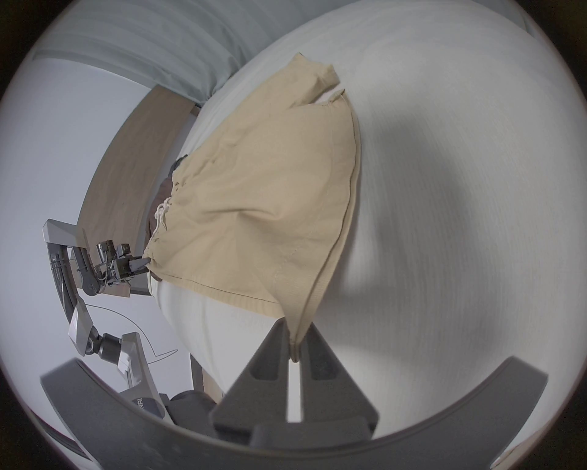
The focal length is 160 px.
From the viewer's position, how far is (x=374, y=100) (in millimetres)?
112

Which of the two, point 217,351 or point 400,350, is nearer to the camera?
point 400,350

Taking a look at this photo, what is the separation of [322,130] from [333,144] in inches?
0.79

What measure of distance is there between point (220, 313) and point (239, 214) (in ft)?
0.429

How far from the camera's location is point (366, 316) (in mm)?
90

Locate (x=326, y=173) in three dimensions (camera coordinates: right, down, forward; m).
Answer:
(0.026, -0.047, 0.114)

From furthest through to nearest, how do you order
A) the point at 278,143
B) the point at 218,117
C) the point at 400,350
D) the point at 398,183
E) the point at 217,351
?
the point at 218,117, the point at 217,351, the point at 278,143, the point at 398,183, the point at 400,350

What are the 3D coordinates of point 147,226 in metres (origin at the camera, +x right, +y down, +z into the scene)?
(-0.523, -0.032, 0.445)

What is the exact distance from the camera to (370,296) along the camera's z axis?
3.61 inches

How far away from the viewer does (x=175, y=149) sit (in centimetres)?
87.4

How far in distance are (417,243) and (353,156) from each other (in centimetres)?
7.6

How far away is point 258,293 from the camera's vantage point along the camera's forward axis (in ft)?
0.444

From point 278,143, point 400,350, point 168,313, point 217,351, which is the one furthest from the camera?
point 168,313

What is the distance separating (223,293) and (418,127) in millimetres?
241

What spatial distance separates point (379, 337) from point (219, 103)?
92.2cm

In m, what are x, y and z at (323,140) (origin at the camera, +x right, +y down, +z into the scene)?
(0.025, -0.079, 0.119)

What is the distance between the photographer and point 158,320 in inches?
30.01

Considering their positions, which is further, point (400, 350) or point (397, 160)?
point (397, 160)

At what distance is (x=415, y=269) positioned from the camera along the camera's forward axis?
79 millimetres

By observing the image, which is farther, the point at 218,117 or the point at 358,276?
the point at 218,117

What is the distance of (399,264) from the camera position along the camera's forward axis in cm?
8.5

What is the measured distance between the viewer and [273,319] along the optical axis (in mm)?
131

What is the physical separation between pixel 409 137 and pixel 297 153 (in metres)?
0.092
